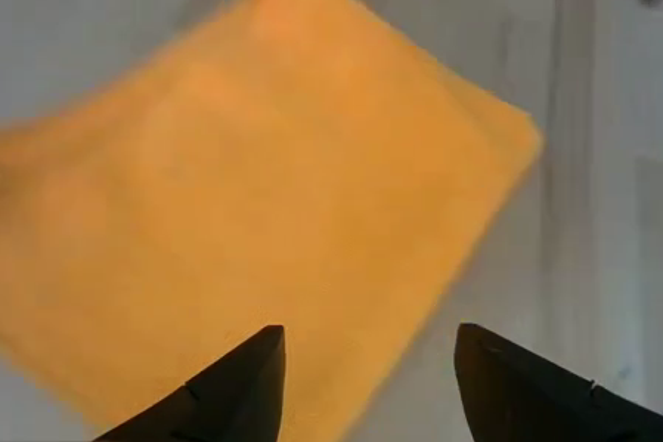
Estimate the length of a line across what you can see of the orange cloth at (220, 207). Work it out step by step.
Physical span ≈ 17.0 cm
Opposite edges: (71, 107), (411, 335)
Span in pixels = √((411 − 71)² + (335 − 107)²) = 409 px
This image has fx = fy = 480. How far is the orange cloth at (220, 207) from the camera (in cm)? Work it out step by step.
Distance = focal length × physical span ÷ span in pixels = 480 × 17.0 ÷ 409 = 20.0 cm
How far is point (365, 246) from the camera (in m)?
0.193
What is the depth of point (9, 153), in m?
0.189
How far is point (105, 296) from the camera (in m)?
0.169
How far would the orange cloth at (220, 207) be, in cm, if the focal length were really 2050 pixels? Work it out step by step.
Distance = focal length × physical span ÷ span in pixels = 2050 × 17.0 ÷ 409 = 85.2 cm
